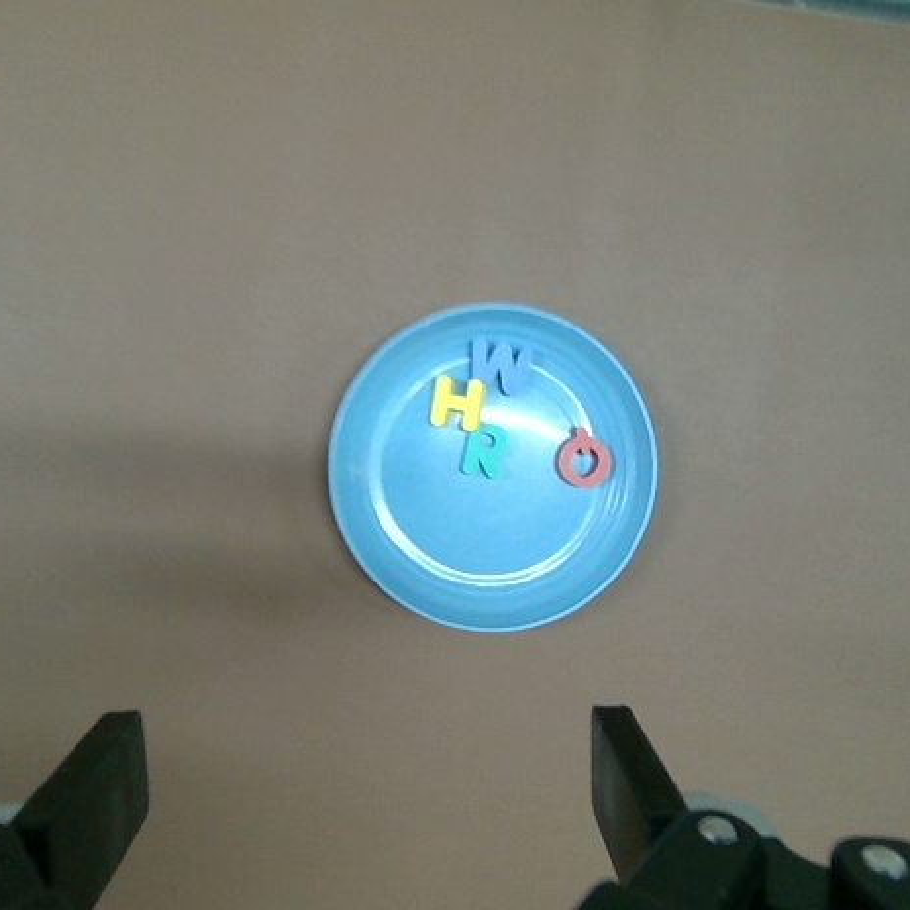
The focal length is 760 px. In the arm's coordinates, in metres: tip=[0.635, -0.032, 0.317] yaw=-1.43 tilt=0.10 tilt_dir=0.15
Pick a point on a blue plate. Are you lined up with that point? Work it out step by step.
Blue plate: pixel (497, 467)
Where the gripper would land: (399, 529)
Offset right in the image ≈ 0.061 m
Offset up in the image ≈ 0.037 m
Image right, in the arm's axes = (cos(yaw), sin(yaw)) = (cos(-1.43), sin(-1.43)) = (0.140, -0.990)
Image up, in the arm's axes = (-sin(yaw), cos(yaw)) = (0.990, 0.140)
Move = offset right × image right + offset up × image up = 0.061 × (0.140, -0.990) + 0.037 × (0.990, 0.140) = (0.045, -0.055) m
Goal = tip + move = (0.635, -0.032) + (0.045, -0.055) = (0.680, -0.087) m
Length of the move = √(0.045² + (-0.055)²) = 0.071 m
Lined up (within 0.02 m)? 0.071 ≥ 0.02, so no
